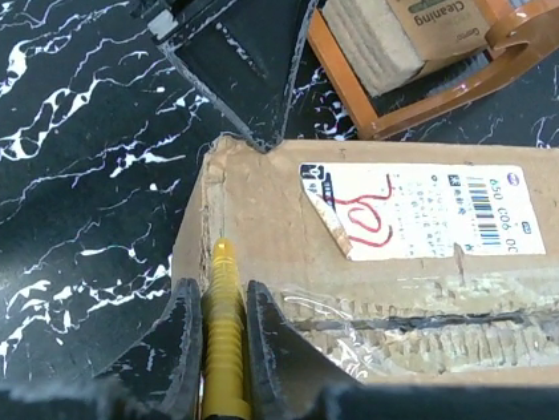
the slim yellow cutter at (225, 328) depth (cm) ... 12
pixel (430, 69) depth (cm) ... 48
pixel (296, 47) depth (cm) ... 22
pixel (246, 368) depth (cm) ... 11
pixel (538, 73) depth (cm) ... 57
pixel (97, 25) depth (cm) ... 45
